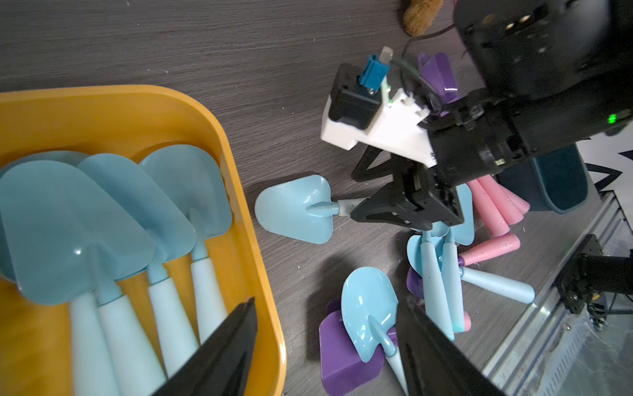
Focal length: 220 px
How far apart are the fingertips and the pale shovel handle at 212,314? Use a full sentence.
The distance separating the pale shovel handle at 212,314 from the fingertips is 0.124 m.
Relative to the fingertips, is the blue shovel at 368,297 or the yellow box at 124,120 nearer? Use a full sentence.
From the fingertips, the nearer of the blue shovel at 368,297 and the yellow box at 124,120 is the blue shovel.
